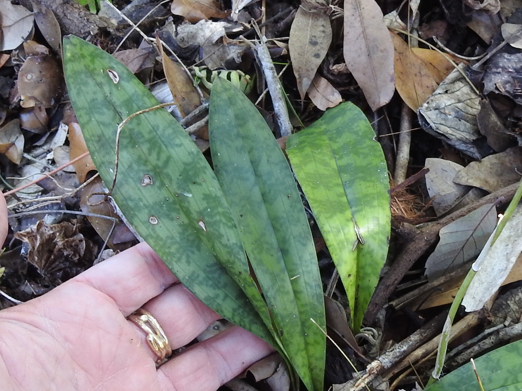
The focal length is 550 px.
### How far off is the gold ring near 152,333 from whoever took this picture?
19.8 cm

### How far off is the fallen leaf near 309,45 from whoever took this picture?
22.0 cm

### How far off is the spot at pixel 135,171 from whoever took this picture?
18.3 cm

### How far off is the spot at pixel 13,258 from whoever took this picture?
22.6 cm

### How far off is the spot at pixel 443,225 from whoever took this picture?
19.4 cm

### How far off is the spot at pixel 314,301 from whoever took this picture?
18.9 cm

